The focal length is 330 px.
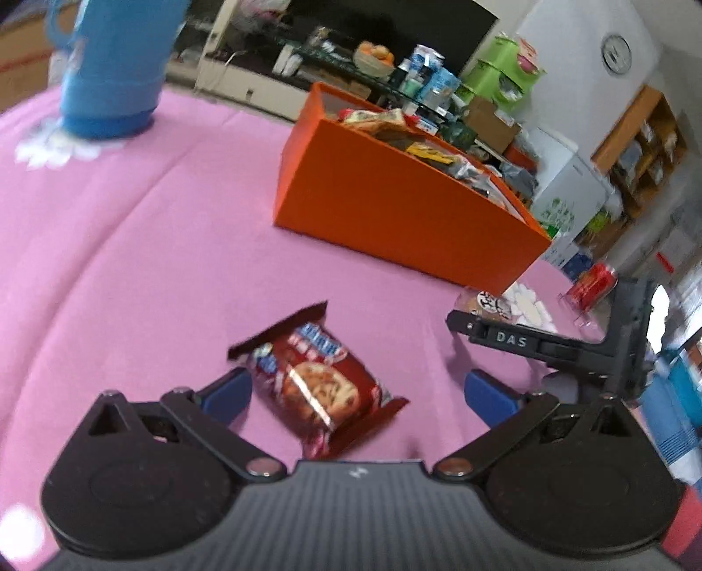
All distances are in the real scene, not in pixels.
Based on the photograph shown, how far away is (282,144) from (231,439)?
42.8 cm

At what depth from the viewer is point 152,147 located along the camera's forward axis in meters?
0.273

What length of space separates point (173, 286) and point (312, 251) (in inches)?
5.09

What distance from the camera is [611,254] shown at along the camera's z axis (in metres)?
2.999

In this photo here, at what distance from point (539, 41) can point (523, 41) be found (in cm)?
29.5

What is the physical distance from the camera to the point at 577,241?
2055 millimetres

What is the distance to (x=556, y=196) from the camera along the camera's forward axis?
1.698 metres

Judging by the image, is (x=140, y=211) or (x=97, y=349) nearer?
(x=97, y=349)

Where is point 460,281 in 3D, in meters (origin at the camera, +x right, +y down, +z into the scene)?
(0.111, -0.013, 0.355)

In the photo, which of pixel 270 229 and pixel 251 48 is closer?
pixel 270 229

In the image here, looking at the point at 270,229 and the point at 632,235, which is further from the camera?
the point at 632,235

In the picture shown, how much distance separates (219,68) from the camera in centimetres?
111.6

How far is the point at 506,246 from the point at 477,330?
12.7 cm

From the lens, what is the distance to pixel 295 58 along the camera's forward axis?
1201mm

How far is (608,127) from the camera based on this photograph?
184.5 centimetres

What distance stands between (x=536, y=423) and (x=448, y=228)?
0.236 m

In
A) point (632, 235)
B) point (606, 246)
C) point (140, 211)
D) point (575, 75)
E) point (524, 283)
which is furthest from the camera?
point (632, 235)

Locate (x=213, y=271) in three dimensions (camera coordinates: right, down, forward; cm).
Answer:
(-10.4, -1.5, 21.5)

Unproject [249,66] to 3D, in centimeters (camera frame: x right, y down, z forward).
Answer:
(-51.2, -103.4, 116.9)

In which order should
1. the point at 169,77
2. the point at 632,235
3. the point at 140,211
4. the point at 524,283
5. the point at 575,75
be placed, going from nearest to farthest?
the point at 140,211 → the point at 524,283 → the point at 169,77 → the point at 575,75 → the point at 632,235

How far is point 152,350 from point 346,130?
0.192 metres

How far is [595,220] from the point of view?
1.889m

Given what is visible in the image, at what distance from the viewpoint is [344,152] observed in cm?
22.7
